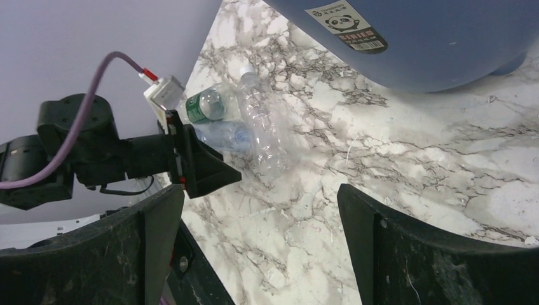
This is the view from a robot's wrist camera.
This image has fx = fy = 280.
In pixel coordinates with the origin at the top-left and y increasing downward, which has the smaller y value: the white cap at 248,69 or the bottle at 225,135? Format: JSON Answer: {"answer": "the white cap"}
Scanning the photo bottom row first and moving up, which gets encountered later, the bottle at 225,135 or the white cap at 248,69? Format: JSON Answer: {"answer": "the white cap"}
